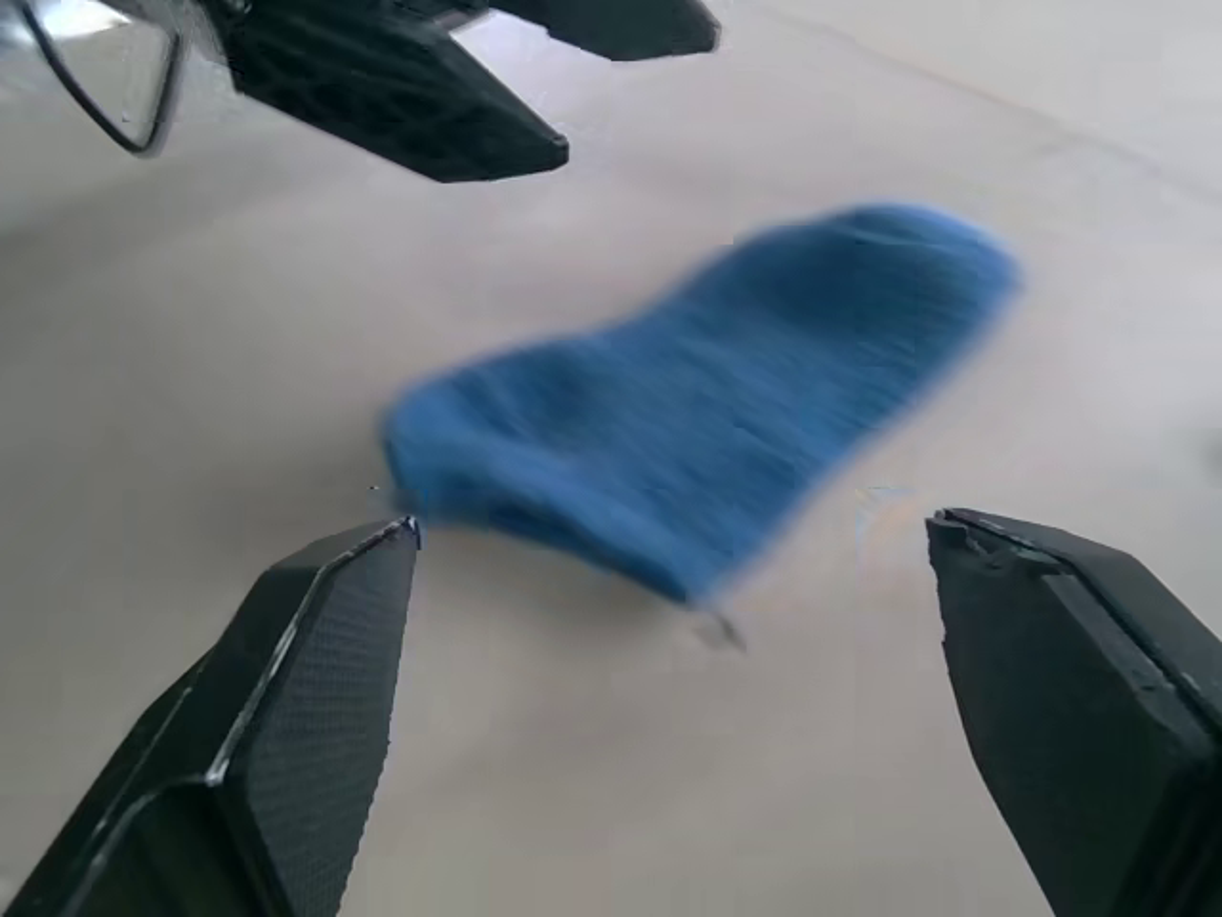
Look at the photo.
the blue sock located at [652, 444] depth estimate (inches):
7.5
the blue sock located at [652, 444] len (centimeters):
15.4
